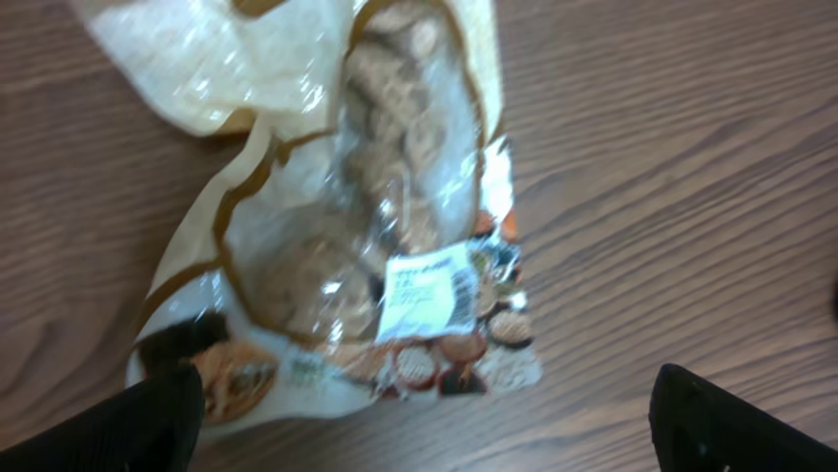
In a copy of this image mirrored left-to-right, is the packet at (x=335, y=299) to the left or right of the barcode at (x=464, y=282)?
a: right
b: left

a: right

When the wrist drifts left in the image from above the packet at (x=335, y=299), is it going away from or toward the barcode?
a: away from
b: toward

a: away from

